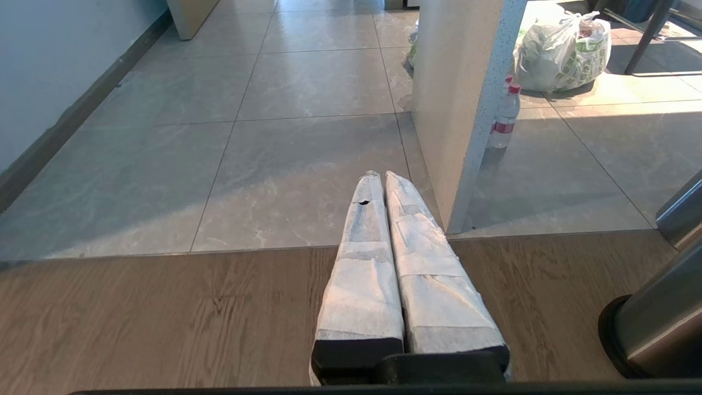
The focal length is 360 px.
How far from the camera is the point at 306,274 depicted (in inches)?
34.41

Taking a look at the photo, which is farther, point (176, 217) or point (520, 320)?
point (176, 217)

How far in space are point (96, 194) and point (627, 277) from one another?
1.481m

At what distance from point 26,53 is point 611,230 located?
1.864 metres

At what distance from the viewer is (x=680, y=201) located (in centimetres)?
89.1

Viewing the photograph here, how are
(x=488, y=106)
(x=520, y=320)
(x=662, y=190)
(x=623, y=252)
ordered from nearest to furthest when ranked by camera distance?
(x=488, y=106)
(x=520, y=320)
(x=623, y=252)
(x=662, y=190)

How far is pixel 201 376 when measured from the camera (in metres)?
0.715

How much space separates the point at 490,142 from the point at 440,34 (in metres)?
0.436

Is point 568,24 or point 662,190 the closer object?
point 662,190

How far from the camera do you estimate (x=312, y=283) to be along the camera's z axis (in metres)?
0.857

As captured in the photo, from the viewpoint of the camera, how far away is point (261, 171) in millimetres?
1149

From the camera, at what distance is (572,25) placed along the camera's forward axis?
4.321 ft

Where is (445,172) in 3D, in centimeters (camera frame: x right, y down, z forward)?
(24.4, -8.0, 91.3)

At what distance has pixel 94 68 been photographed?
1477 millimetres

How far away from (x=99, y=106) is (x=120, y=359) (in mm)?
1176

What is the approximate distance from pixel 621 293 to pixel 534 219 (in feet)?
0.850

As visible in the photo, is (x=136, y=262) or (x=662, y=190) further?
(x=662, y=190)

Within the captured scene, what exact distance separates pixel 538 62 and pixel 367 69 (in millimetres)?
706

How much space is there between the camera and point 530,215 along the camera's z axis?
3.231 feet

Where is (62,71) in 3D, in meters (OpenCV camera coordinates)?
(-1.063, -0.489, 1.311)

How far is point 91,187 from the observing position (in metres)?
1.120

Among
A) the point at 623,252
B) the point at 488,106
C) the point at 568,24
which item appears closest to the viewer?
the point at 488,106

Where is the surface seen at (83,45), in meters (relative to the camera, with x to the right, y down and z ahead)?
(-1.073, -0.638, 1.425)
